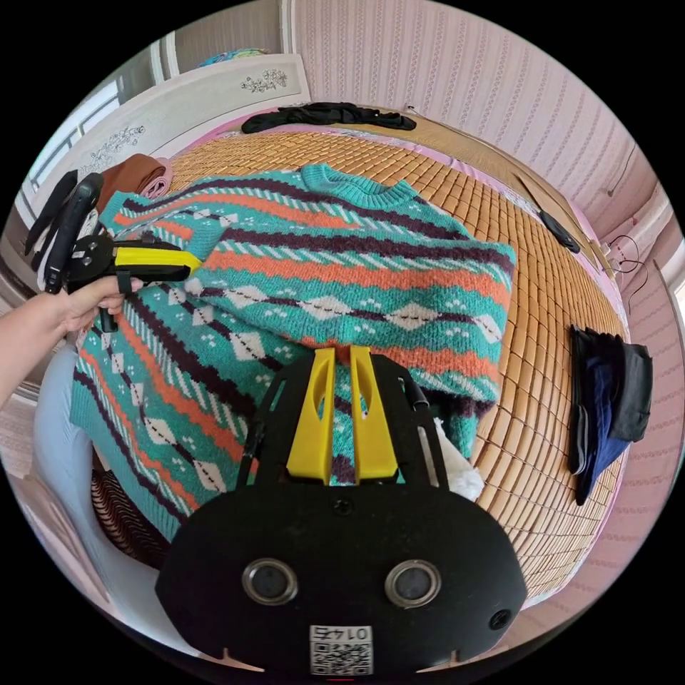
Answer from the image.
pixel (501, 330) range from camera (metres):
0.159
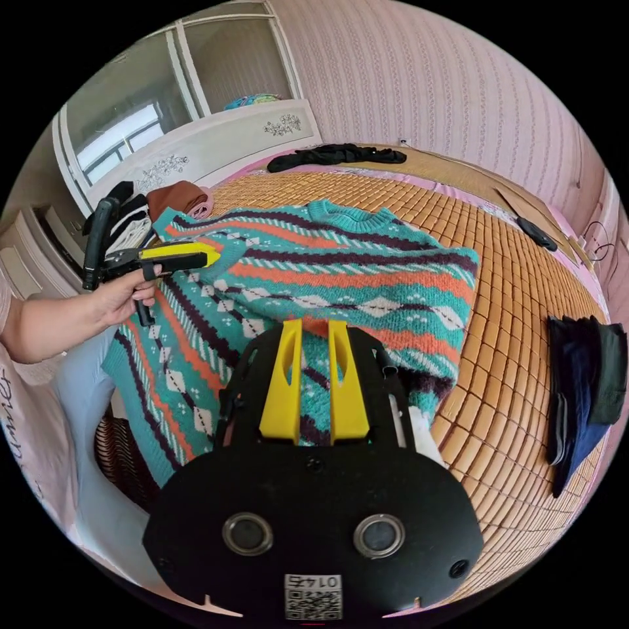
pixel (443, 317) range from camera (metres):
0.155
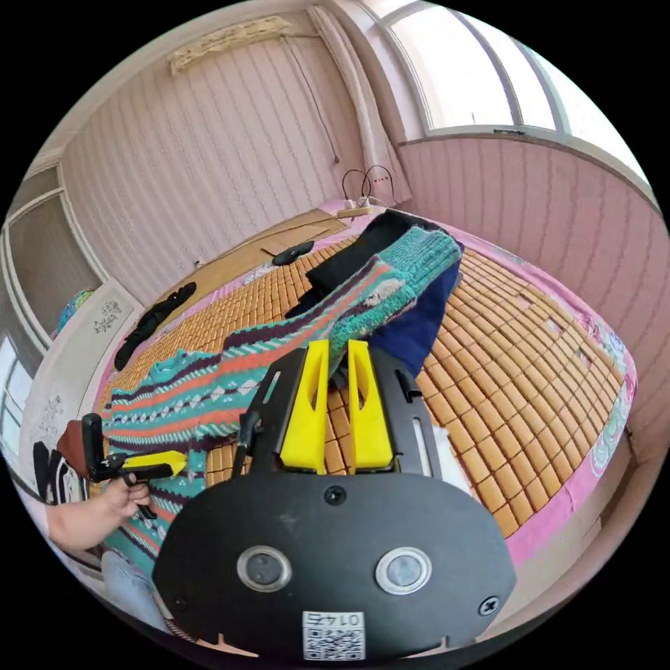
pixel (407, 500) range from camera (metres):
0.041
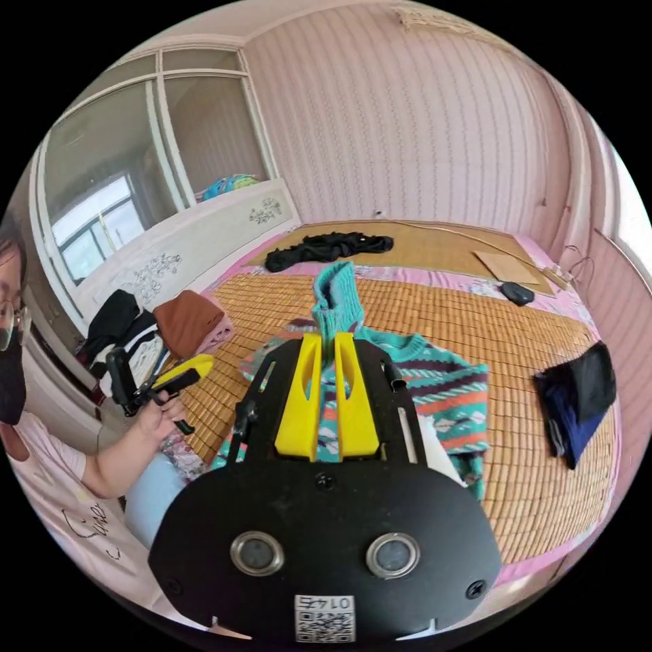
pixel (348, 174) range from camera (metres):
1.238
